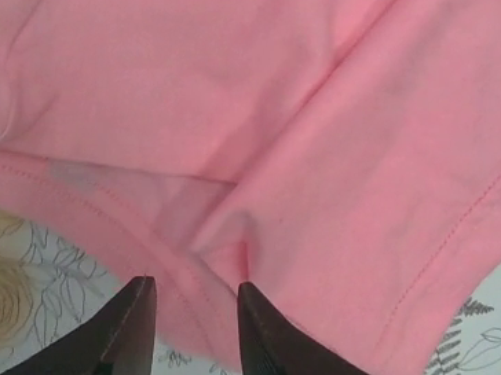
The pink cloth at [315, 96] is located 3 inches from the end effector's fingertips.
